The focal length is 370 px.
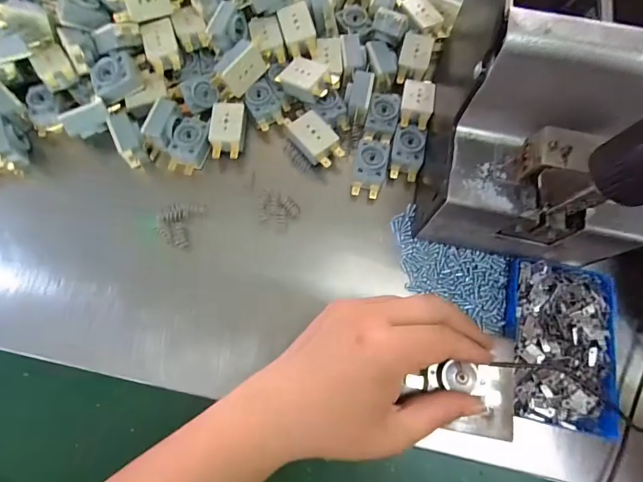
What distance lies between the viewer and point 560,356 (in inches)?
10.48

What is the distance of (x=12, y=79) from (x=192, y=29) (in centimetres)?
16.4

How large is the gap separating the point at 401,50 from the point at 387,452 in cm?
32.2

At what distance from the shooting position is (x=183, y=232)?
0.290 m

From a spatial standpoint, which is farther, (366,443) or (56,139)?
(56,139)

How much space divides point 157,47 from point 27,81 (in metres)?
0.132

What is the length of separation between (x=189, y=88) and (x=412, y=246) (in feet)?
0.755

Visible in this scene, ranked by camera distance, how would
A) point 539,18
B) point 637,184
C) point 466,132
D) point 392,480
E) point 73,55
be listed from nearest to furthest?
point 637,184, point 539,18, point 466,132, point 392,480, point 73,55

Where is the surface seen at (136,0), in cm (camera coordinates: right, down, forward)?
(-15.3, -19.9, 29.7)

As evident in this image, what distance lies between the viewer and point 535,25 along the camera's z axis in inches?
7.24

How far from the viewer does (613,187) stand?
168 mm

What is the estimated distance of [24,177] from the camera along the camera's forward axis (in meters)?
0.317

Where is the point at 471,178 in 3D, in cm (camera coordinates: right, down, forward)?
(9.3, -3.9, 23.1)

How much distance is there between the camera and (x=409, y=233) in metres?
0.299

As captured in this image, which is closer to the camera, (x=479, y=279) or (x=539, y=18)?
(x=539, y=18)

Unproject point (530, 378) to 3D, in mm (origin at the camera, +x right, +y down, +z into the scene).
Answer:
(146, 97, 264)

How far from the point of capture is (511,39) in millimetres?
183

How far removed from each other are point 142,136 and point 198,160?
4.9 centimetres

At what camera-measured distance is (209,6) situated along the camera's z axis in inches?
12.37

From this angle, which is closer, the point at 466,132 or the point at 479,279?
the point at 466,132

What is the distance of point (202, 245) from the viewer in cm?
44.4

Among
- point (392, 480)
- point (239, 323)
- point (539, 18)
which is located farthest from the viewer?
point (239, 323)

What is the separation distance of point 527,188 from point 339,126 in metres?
0.160
